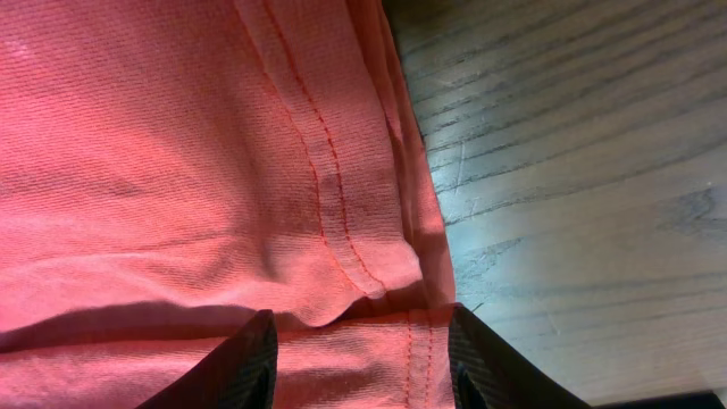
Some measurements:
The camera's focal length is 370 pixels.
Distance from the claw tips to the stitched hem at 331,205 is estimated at 4 cm.
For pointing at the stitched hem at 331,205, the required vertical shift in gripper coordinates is up.
